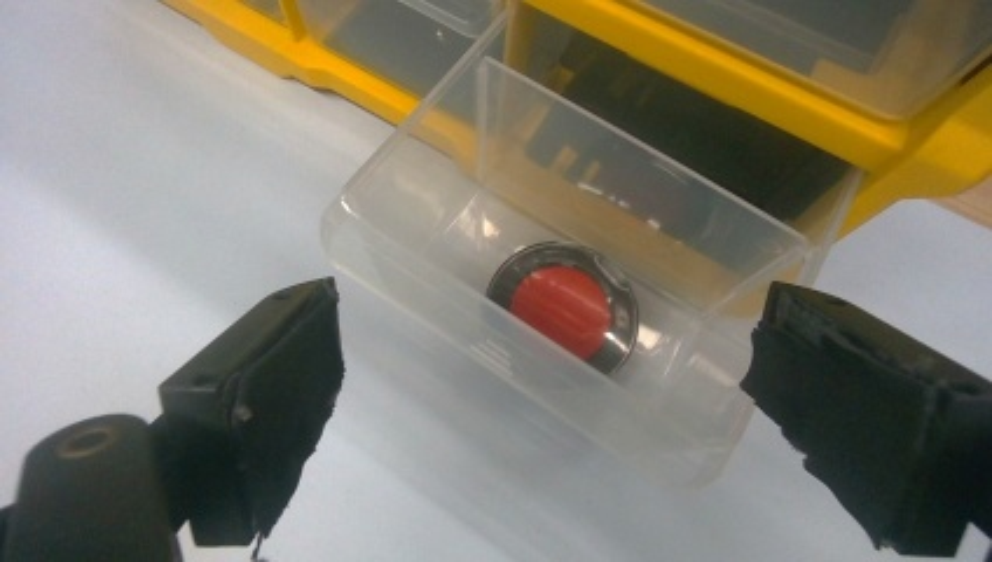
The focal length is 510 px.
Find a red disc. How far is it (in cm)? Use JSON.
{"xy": [560, 300], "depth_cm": 20.5}
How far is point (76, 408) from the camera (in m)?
0.209
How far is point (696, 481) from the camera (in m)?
0.124
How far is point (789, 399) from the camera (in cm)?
8.5
